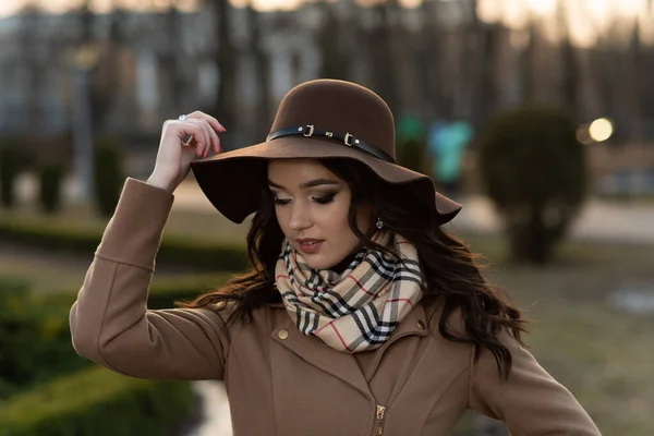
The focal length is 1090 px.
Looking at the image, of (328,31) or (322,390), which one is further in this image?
(328,31)

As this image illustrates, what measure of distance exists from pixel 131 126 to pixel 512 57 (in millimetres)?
15999

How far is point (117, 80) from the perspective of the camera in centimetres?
3800

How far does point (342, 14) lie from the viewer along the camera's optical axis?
100 feet

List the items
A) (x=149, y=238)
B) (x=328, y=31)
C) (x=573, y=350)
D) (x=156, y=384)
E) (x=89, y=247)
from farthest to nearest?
(x=328, y=31) → (x=89, y=247) → (x=573, y=350) → (x=156, y=384) → (x=149, y=238)

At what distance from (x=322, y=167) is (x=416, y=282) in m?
0.28

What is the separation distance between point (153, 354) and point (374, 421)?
43cm

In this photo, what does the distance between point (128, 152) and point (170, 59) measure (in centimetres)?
506

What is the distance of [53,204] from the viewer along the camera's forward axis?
67.7ft

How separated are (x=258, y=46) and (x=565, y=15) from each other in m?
8.29

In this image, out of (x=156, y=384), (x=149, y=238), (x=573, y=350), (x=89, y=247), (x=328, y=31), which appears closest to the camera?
(x=149, y=238)

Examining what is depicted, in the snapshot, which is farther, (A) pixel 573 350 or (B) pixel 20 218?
(B) pixel 20 218

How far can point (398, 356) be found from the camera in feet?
6.74

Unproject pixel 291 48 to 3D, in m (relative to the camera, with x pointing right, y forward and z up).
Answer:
(-1.65, 50.75, 7.88)

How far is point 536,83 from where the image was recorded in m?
37.1

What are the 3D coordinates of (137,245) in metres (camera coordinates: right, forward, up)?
(-0.35, 2.01, -0.05)

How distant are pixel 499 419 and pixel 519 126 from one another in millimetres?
10203

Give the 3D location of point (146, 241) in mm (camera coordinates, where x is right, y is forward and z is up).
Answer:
(-334, 2021, -43)

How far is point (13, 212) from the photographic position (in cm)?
2123

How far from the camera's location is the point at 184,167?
2127 millimetres

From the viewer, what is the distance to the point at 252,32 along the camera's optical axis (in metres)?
27.4

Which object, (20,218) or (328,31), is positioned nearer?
(20,218)

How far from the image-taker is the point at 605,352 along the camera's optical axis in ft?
24.6
